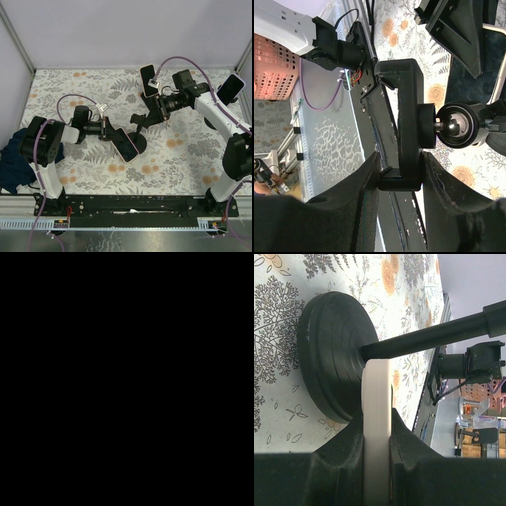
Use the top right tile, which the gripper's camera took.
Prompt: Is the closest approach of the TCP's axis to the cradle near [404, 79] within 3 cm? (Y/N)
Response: N

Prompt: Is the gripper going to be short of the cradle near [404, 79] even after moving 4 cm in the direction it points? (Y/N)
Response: N

